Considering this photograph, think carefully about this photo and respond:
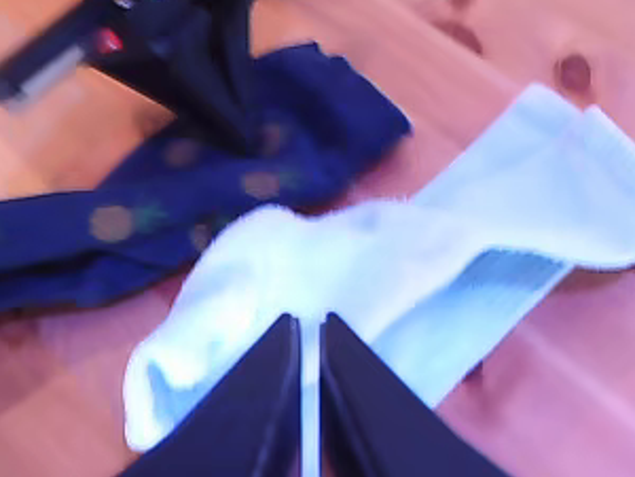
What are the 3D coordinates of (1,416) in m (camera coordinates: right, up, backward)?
(-0.116, -0.065, -0.357)

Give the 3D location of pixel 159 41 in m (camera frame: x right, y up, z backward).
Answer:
(-0.057, 0.071, -0.339)

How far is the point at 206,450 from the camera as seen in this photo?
0.094 metres

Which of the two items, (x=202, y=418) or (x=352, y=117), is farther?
(x=352, y=117)

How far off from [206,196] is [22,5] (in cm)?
16.2

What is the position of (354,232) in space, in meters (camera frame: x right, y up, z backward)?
(0.013, 0.002, -0.343)

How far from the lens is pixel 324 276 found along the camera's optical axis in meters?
0.319

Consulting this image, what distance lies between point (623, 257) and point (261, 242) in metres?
0.137

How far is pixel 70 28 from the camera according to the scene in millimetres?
335

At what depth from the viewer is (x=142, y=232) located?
14.26 inches

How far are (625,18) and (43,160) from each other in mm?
280

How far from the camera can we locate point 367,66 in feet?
1.447

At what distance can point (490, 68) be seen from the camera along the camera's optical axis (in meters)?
0.441

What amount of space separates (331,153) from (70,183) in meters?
0.112

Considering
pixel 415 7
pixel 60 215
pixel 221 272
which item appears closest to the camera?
pixel 221 272

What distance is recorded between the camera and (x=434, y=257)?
33.1 cm

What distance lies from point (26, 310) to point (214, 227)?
0.080 metres

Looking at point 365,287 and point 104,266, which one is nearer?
point 365,287

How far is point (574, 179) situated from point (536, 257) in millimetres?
37

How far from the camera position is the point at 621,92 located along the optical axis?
0.434 m

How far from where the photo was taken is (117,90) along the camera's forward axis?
43.3 centimetres

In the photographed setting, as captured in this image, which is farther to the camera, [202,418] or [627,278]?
[627,278]

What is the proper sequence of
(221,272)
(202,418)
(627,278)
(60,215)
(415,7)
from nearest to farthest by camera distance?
1. (202,418)
2. (221,272)
3. (60,215)
4. (627,278)
5. (415,7)
